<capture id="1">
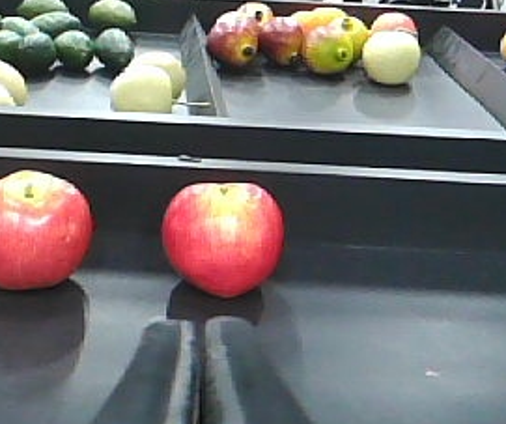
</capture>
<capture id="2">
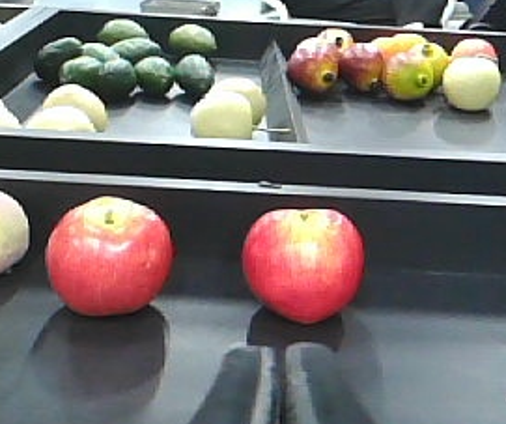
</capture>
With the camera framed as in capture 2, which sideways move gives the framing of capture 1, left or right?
right

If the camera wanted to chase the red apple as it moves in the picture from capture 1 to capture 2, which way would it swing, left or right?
right

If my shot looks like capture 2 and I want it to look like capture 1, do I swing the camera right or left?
right

